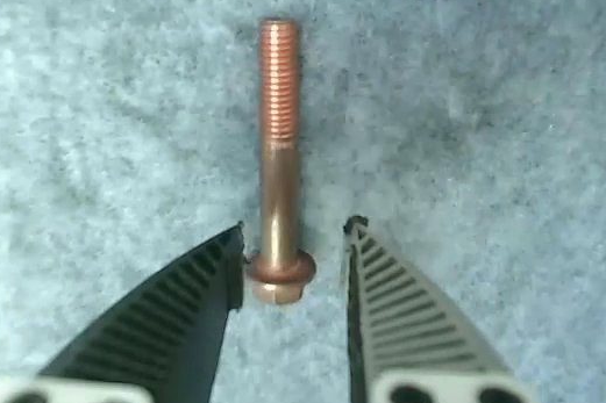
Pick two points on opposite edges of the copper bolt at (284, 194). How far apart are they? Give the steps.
Real size: about 7.4 cm
Endpoints: (279, 303), (293, 20)
Size in pixels = sqrt((293 - 279)^2 + (303 - 20)^2) = 283 px
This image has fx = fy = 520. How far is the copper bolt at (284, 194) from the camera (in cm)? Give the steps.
Depth = focal length * real size / size in pixels = 520 * 7.4 / 283 = 13.6 cm
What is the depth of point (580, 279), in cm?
17.8
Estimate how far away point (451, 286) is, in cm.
17.0
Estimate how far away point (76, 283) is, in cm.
15.0
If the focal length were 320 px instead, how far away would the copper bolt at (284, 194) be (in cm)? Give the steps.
Depth = focal length * real size / size in pixels = 320 * 7.4 / 283 = 8.4 cm
